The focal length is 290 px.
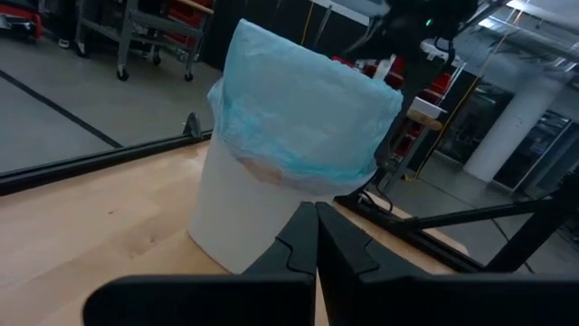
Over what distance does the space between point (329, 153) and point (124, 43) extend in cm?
356.9

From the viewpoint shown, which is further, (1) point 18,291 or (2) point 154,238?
(2) point 154,238

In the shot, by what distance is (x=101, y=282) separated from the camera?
0.30m

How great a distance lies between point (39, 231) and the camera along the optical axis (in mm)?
321

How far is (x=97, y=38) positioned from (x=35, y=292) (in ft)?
13.14

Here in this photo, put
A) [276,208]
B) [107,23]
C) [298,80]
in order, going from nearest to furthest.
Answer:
[298,80], [276,208], [107,23]

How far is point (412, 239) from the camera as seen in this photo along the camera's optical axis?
0.67 m

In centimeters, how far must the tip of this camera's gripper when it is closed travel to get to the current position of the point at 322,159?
17.1

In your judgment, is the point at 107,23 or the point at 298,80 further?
the point at 107,23

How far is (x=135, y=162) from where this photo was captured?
1.660ft

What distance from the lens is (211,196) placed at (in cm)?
34.8

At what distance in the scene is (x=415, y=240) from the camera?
2.203ft

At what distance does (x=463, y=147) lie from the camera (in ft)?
16.56

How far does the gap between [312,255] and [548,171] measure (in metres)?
6.12

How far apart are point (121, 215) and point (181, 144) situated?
10.23 inches

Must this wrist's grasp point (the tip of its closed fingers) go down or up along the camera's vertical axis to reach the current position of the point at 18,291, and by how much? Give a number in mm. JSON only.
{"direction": "down", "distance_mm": 95}

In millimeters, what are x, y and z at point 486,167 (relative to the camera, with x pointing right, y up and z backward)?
(3308, -42, -4930)

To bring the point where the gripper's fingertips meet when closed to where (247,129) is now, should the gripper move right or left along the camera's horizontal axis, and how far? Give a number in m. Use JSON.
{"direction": "left", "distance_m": 0.052}

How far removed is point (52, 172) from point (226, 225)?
25.2 centimetres

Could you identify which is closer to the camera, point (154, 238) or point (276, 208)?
point (276, 208)

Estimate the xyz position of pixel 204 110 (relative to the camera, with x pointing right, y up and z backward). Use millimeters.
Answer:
(-975, 625, -3300)

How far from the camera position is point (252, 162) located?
280mm

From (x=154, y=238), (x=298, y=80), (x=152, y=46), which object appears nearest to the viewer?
(x=298, y=80)

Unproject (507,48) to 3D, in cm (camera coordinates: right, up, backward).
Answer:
(328.9, 178.3, -441.7)

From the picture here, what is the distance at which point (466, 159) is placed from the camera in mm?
5080

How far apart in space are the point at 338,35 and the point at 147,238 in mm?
4153

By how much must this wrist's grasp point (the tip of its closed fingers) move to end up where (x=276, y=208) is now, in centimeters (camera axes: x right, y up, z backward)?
(-2.6, -2.8, -20.8)
